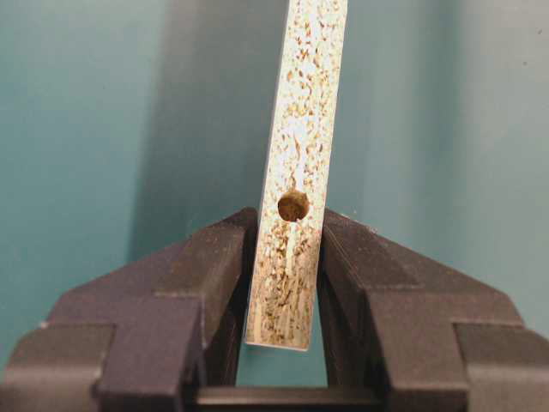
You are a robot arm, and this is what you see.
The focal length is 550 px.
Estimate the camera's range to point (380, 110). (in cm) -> That's 17.7 cm.
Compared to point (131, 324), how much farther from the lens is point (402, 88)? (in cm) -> By about 10.3 cm.
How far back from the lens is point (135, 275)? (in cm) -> Estimated at 9.2 cm.
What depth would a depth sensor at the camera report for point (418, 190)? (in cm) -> Looks like 17.5 cm.
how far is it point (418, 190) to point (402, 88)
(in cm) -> Just about 3.4 cm.
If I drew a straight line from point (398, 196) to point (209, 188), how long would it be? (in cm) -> Close to 6.0 cm.
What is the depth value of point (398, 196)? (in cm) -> 17.4 cm or so.
